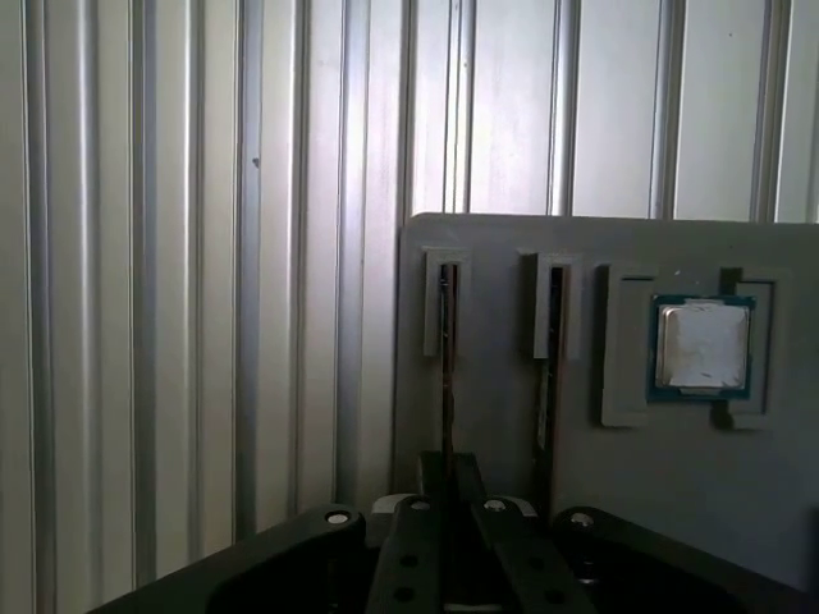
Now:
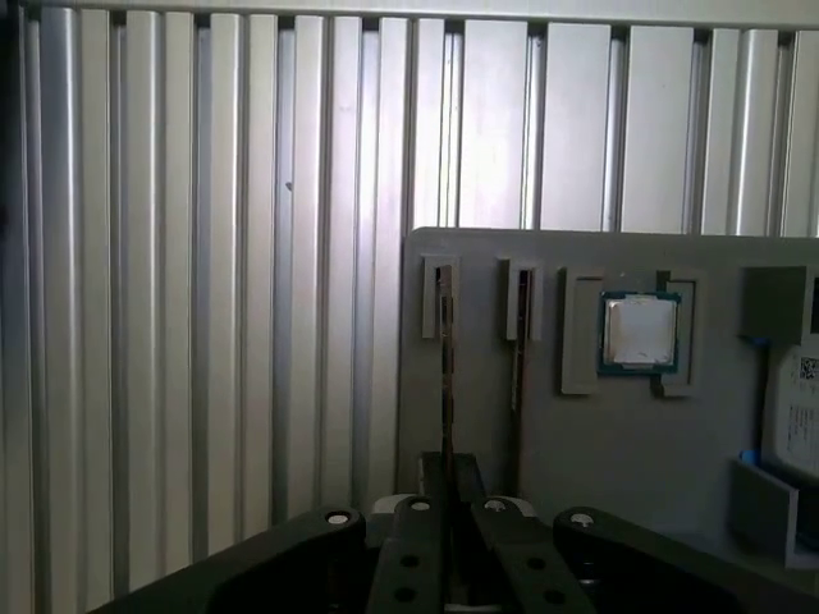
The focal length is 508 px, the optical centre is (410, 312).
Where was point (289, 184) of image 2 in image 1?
[257, 160]
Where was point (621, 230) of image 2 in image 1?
[673, 217]
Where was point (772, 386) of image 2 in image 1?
out of view
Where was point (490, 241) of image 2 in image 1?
[510, 229]
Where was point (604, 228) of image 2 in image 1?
[652, 214]
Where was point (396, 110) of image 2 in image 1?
[390, 65]
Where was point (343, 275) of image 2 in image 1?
[323, 273]
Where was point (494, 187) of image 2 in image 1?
[514, 162]
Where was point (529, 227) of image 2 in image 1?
[558, 211]
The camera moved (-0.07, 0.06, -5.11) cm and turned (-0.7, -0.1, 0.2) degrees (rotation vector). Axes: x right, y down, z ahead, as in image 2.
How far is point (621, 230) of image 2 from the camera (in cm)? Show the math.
In image 1: (673, 217)
Lens distortion: small
Without the rotation = (673, 217) rotated by (0.7, 0.1, -0.2) degrees = (674, 210)
Shift in x = 674 - 621 = 53 px
Pixels from centre = 674 - 410 = 264 px
Depth = (focal length · move right - pixels from centre · move ahead) / shift = (508 · (-0.07) - 264 · (-5.11)) / 53 = (-35.56 - (-1349.04)) / 53 = 1313.48 / 53 = 24.8 cm
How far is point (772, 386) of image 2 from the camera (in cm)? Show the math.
In image 1: out of view, so can't triangulate
Depth by eye ≈ 22.9 cm
